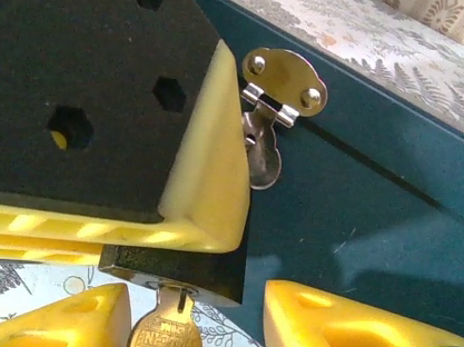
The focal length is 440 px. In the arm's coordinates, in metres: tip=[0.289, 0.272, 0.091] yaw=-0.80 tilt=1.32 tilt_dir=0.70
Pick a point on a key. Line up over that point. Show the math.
Key: at (168, 333)
Spot straight below the gripper: (197, 304)
Gap right in the image ≈ -0.006 m
Gap up in the image ≈ -0.008 m
Image right, in the arm's axes = (cos(yaw), sin(yaw)) = (cos(-0.80), sin(-0.80)) = (0.697, -0.717)
Image up, in the arm's axes = (-sin(yaw), cos(yaw)) = (0.717, 0.697)
Move = gap right * image right + gap up * image up = -0.006 * (0.697, -0.717) + (-0.008) * (0.717, 0.697) = (-0.010, -0.001) m
Goal = tip + move = (0.289, 0.272) + (-0.010, -0.001) = (0.279, 0.271) m
Distance to move = sqrt((-0.010)^2 + (-0.001)^2) = 0.010 m
Lined up to begin with (within 0.02 m)? 0.010 < 0.02, so yes
